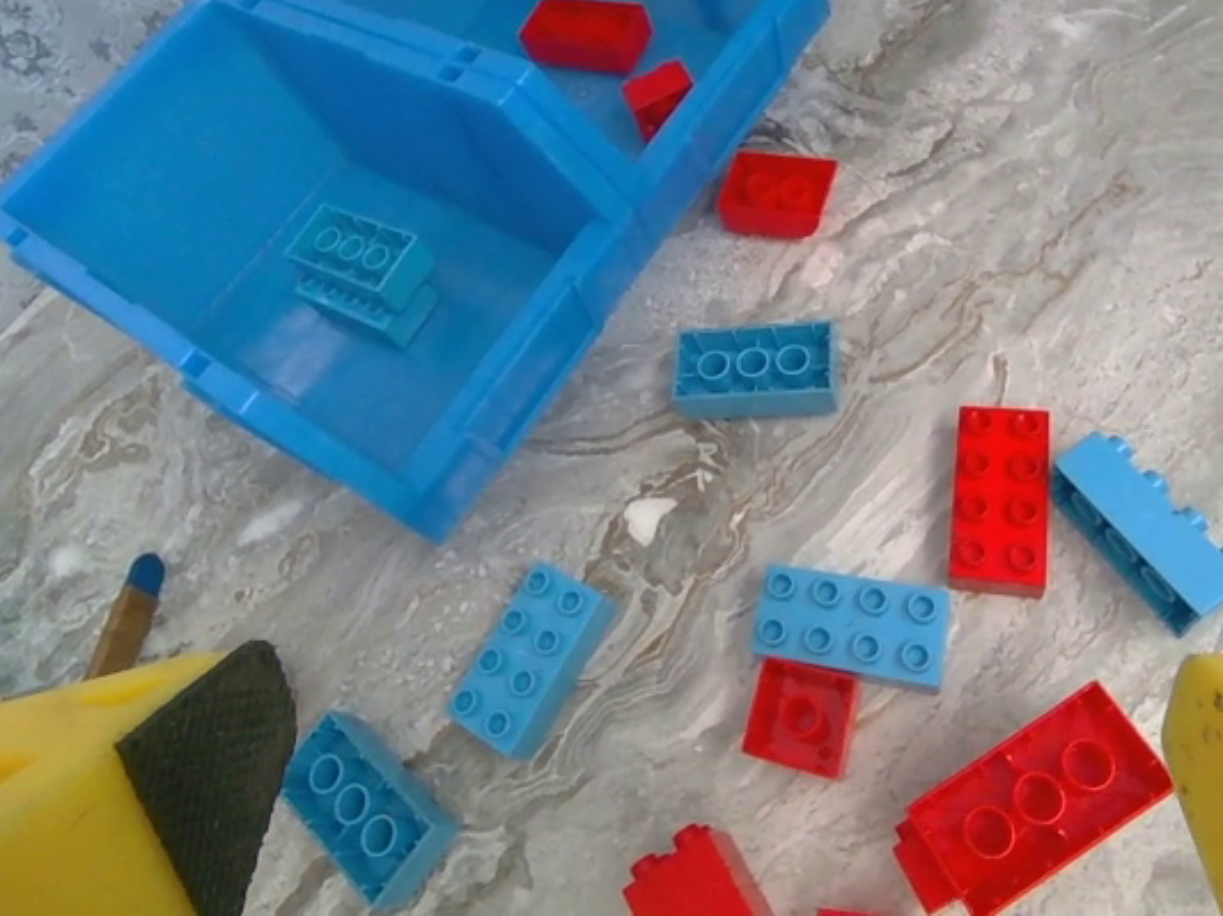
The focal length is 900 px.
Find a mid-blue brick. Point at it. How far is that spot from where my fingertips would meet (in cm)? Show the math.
Where the fingertips would meet: pixel (716, 705), depth ≈ 9.3 cm
Mid-blue brick: pixel (735, 370), depth ≈ 36.5 cm
Forward = object depth - fingertip depth = 36.5 - 9.3 = 27.2 cm
Right of the fingertips ≈ 1.1 cm
Down from the fingertips ≈ -3.3 cm
Straight-line distance = sqrt(forward^2 + right^2 + down^2) = sqrt(27.2^2 + 1.1^2 + (-3.3)^2) = 27.4 cm
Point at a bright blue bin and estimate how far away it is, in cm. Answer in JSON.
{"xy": [349, 72], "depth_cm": 39.1}
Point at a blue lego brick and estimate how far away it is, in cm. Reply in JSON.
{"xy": [1185, 577], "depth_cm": 27.3}
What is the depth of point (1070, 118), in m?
0.401
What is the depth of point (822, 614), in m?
0.307
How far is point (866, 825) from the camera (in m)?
0.291
